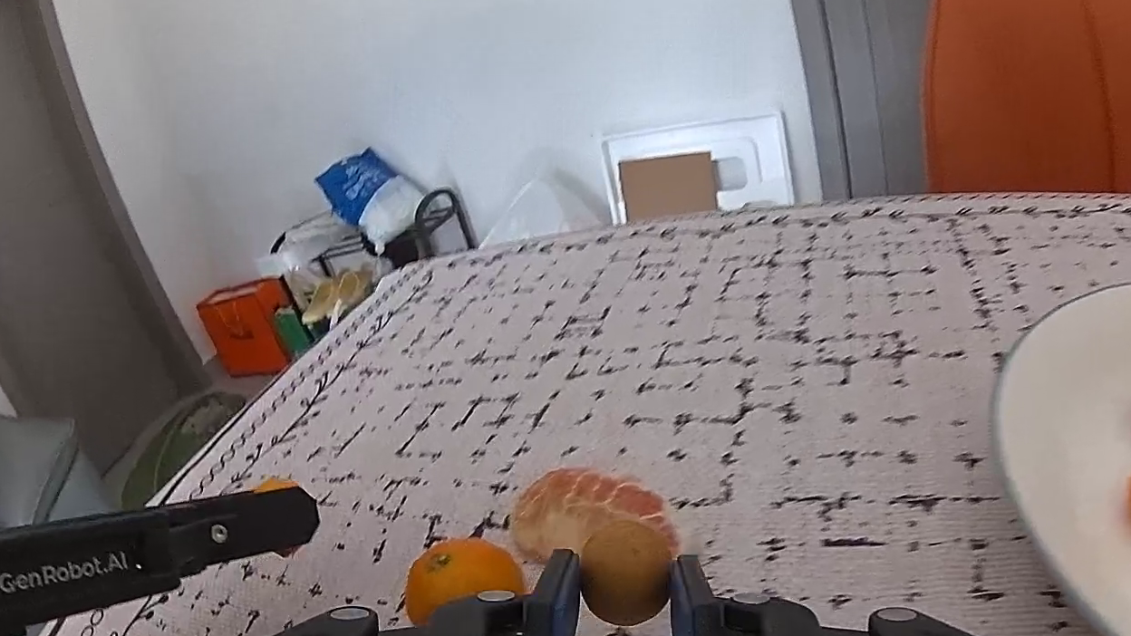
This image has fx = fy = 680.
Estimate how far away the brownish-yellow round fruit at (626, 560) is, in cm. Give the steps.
Real span ≈ 2.0 cm
Opposite edges: (624, 519), (630, 625)
Span in the image = √((630 − 624)² + (625 − 519)²) = 106 px
Distance = focal length × real span / span in the image = 680 × 2.0 / 106 = 12.8 cm
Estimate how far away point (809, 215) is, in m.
0.419
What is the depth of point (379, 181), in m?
1.731
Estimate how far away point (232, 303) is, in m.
2.043
